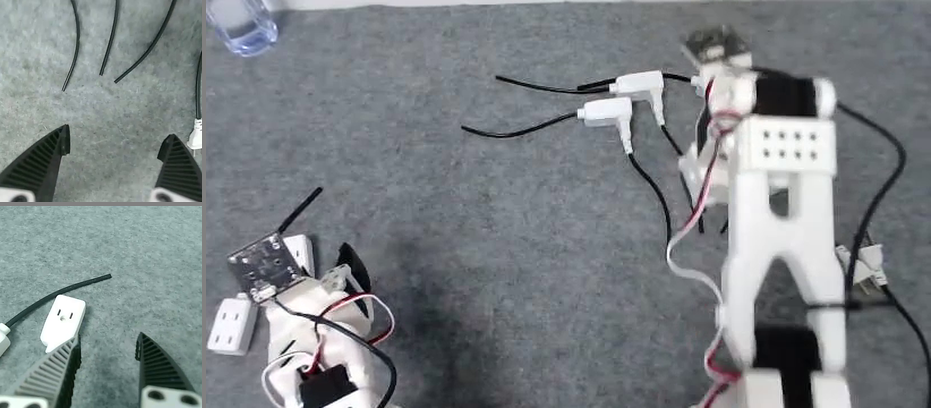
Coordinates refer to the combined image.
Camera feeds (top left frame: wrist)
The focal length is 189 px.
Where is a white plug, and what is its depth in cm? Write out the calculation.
Position in the image: (200, 139)
Edges: (196, 119), (198, 149)
Apparent span = sqrt((198 - 196)^2 + (149 - 119)^2) = 30 px
True span: about 3.9 cm
Distance from the camera = focal length * true span / apparent span = 189 * 3.9 / 30 = 24.6 cm
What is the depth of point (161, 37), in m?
0.21
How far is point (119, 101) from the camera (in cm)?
22.8
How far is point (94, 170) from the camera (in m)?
0.26
